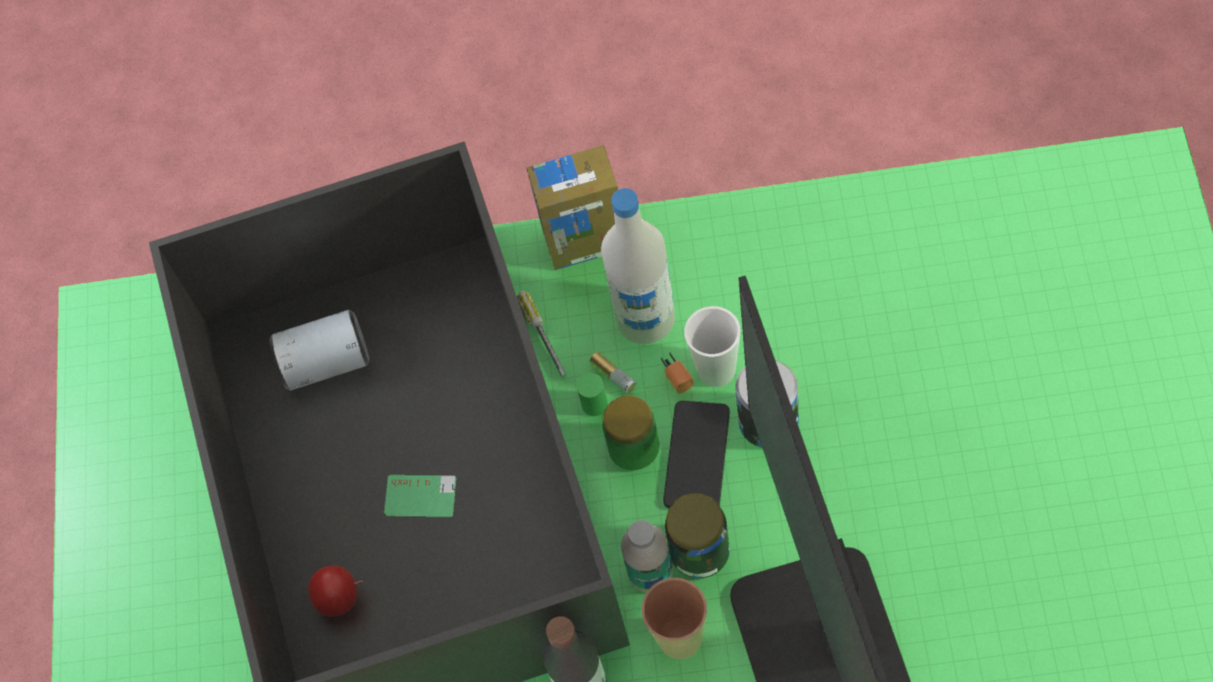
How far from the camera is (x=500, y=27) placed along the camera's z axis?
3541mm

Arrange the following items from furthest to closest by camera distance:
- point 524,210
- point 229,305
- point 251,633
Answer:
point 524,210, point 229,305, point 251,633

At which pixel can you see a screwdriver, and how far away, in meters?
[537, 325], 2.510 meters

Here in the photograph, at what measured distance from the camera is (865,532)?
92.92 inches

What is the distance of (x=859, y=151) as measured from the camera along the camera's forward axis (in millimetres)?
3358

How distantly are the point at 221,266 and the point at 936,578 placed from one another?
0.955m

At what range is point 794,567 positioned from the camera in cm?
233.9

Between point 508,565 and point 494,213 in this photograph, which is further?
point 494,213

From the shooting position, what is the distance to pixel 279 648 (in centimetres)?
229.7

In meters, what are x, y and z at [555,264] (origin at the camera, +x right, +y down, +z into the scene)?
(-0.065, -0.098, 2.543)

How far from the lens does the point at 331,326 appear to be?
8.090 feet

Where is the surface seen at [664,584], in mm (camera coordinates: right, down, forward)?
(67, 279, 2250)

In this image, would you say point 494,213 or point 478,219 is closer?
point 478,219

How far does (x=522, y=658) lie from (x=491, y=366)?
41.9cm

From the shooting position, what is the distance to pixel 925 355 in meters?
2.454

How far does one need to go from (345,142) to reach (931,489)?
147.9cm

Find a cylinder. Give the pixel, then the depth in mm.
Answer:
(591, 394), 2411 mm

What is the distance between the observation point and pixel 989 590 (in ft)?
7.593

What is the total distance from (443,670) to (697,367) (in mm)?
497
